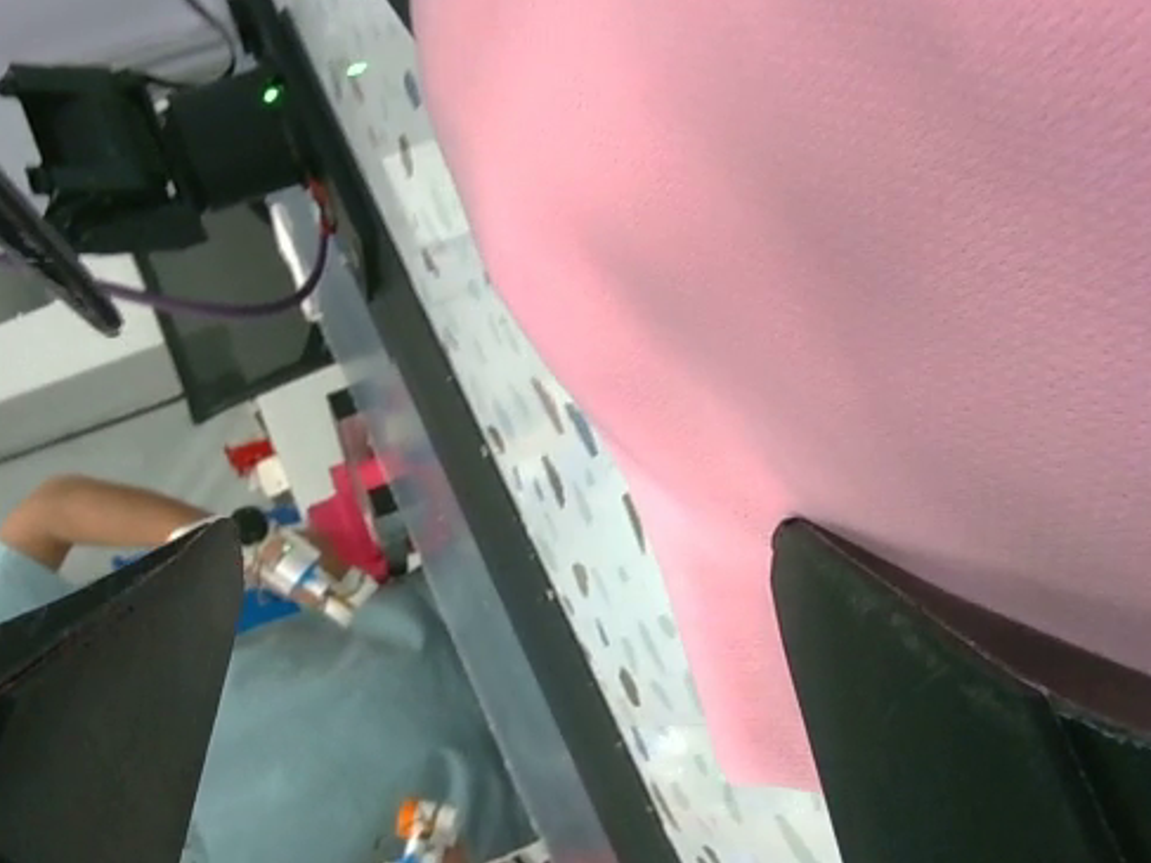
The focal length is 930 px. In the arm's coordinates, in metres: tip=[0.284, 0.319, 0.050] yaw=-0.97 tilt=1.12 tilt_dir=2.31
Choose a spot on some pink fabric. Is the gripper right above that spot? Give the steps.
Pink fabric: at (854, 147)
Where the gripper would land: (698, 456)
Gap right in the picture ≈ 0.003 m
Gap up in the picture ≈ 0.066 m
Picture right, in the arm's axes = (cos(yaw), sin(yaw)) = (cos(-0.97), sin(-0.97)) = (0.565, -0.825)
Picture up, in the arm's axes = (-sin(yaw), cos(yaw)) = (0.825, 0.565)
Move = gap right × picture right + gap up × picture up = 0.003 × (0.565, -0.825) + 0.066 × (0.825, 0.565) = (0.056, 0.035) m
Goal = tip + move = (0.284, 0.319) + (0.056, 0.035) = (0.340, 0.354) m
Distance to move = √(0.056² + 0.035²) = 0.066 m
Lined up (within 0.02 m)? 0.066 ≥ 0.02, so no
